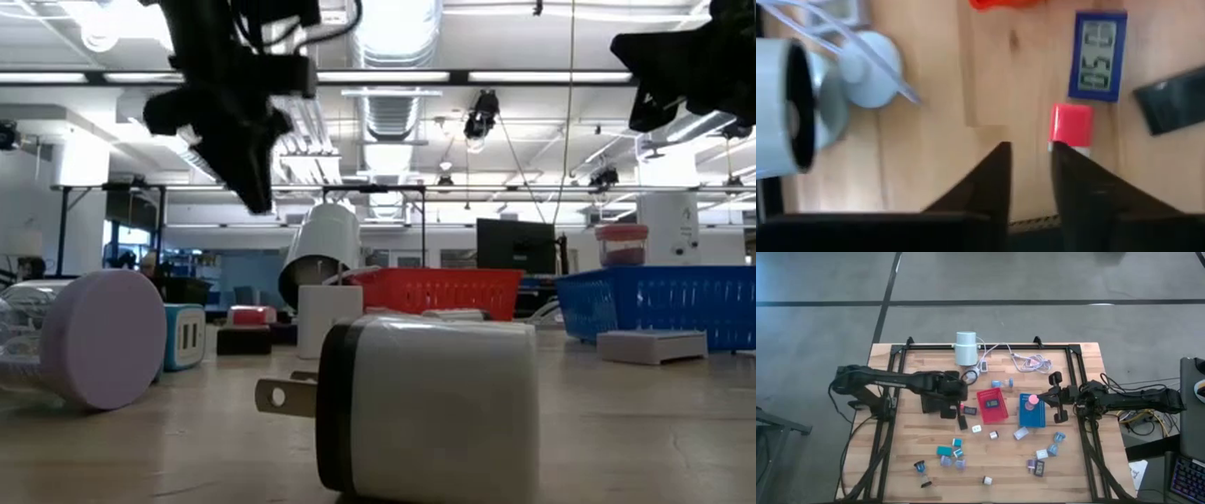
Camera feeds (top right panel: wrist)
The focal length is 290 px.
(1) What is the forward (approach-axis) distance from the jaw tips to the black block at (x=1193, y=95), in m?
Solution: About 0.076m.
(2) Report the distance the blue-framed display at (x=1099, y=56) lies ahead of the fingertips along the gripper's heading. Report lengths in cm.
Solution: About 10.3cm.
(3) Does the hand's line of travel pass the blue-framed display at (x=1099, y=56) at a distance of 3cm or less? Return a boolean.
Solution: False
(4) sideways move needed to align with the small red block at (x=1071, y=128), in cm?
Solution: Right 3.2cm.
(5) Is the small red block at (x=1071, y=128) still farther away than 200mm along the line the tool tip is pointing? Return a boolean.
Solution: False
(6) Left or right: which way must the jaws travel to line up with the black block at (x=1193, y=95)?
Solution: Right.
